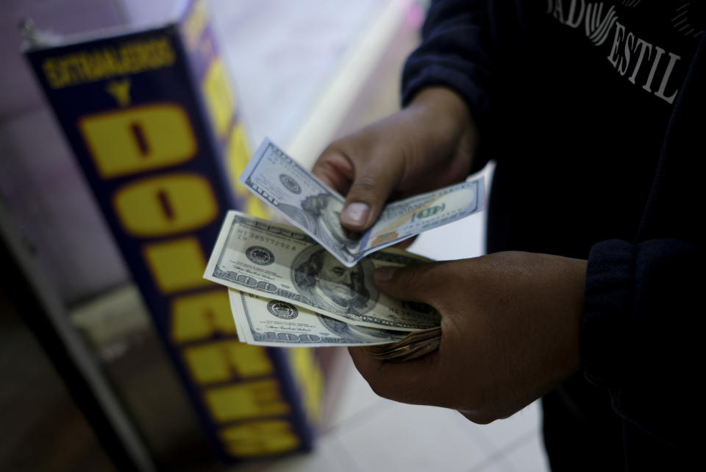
As the crow flies, point x=608, y=294 to the stack of banknote at pixel x=327, y=263 is 0.198m.
By my estimate, the stack of banknote at pixel x=327, y=263 is 0.479m from the camera.
In this image, point x=93, y=66 is behind point x=608, y=294 by roughly 0.258m.
From where the picture was taken, point x=479, y=114 is about 0.519m away.
